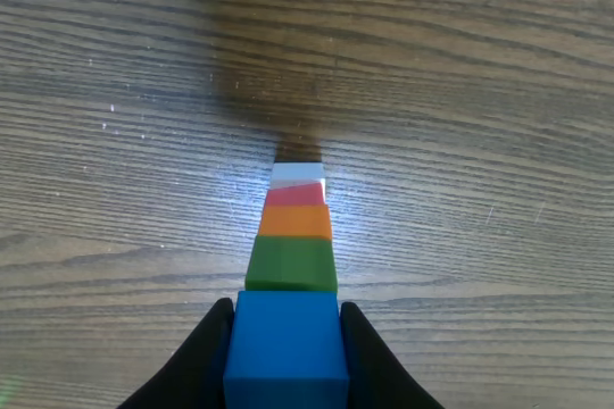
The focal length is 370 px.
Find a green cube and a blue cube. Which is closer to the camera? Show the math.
Green cube: at (292, 260), depth ≈ 11.3 cm
Blue cube: at (285, 374), depth ≈ 7.4 cm
Compare the depths: 7.4 < 11.3
Closer to the camera: blue cube
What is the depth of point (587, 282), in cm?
21.7
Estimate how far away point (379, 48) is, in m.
0.17
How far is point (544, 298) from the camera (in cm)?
22.3
